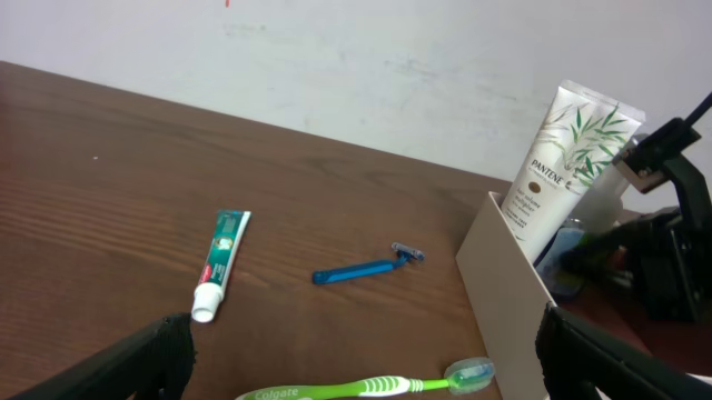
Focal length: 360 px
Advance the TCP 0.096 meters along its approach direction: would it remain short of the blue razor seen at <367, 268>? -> Yes
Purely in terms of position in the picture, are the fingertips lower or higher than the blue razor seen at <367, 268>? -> The fingertips are lower in the picture.
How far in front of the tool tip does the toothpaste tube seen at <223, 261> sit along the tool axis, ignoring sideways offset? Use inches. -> To be level with the toothpaste tube seen at <223, 261>, the gripper must still advance 6.9 inches.
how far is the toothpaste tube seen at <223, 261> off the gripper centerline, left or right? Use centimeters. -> With respect to the gripper tips, the lateral displacement of the toothpaste tube seen at <223, 261> is 11.2 centimeters to the left.
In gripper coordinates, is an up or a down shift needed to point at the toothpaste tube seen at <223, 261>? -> In gripper coordinates, the vertical direction toward the toothpaste tube seen at <223, 261> is down.
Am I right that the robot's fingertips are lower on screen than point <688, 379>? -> No.
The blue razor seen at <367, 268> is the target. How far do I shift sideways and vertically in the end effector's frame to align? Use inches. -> The alignment correction needed for the blue razor seen at <367, 268> in the end effector's frame is 0.4 inches to the right and 5.6 inches down.
